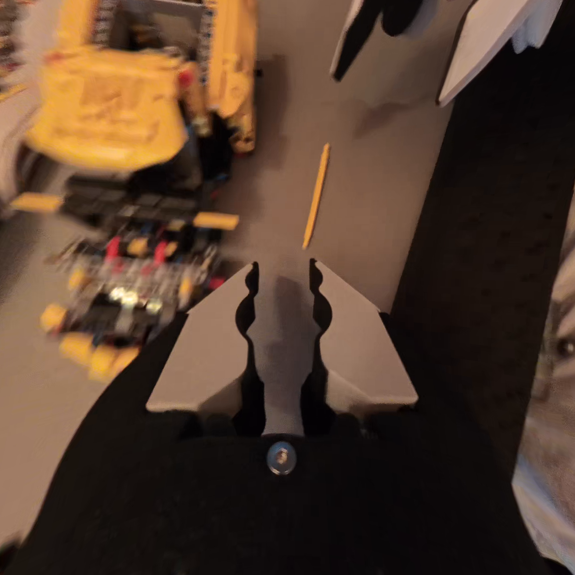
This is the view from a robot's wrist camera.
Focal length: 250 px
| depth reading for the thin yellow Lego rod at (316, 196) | 18.7 centimetres |
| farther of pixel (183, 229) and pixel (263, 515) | pixel (183, 229) |
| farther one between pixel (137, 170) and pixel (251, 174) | pixel (251, 174) |
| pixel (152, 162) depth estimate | 11.7 centimetres |
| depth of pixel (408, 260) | 18.4 centimetres |
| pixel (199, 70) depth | 15.0 centimetres |
